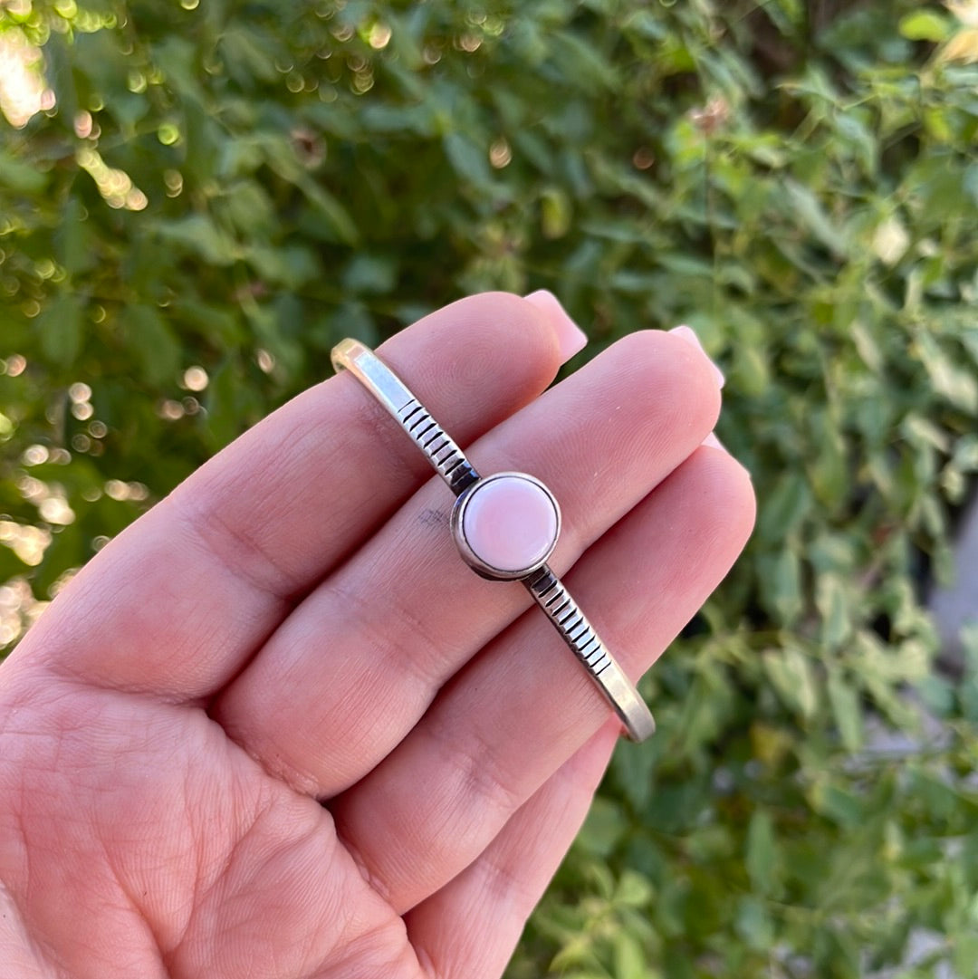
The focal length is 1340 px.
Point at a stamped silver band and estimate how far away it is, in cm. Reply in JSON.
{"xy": [491, 562], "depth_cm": 15.2}
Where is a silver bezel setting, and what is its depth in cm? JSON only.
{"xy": [467, 547], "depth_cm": 15.2}
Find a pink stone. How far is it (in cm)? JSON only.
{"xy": [510, 523], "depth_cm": 15.0}
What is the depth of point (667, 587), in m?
0.164
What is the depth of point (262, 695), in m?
0.163
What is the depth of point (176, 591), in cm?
15.9
